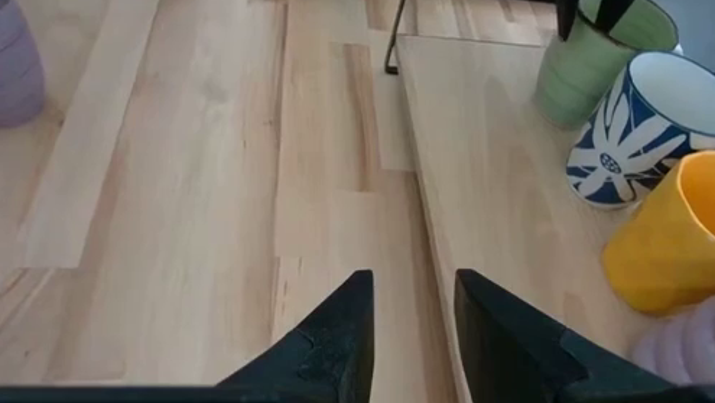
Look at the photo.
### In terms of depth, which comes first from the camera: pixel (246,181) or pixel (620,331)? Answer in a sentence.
Of the two, pixel (246,181) and pixel (620,331), the one nearest the camera is pixel (620,331).

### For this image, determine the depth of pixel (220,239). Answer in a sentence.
The image puts pixel (220,239) at a depth of 0.373 meters.

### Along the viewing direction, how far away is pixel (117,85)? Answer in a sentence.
In camera coordinates, pixel (117,85) has a depth of 0.443 meters.

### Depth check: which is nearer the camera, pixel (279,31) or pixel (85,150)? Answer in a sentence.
In this photo, of pixel (279,31) and pixel (85,150), the one closer to the camera is pixel (85,150).

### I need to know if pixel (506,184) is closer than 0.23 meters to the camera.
No

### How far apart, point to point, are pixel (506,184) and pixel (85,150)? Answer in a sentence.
The segment joining pixel (506,184) and pixel (85,150) has a length of 0.351 meters.

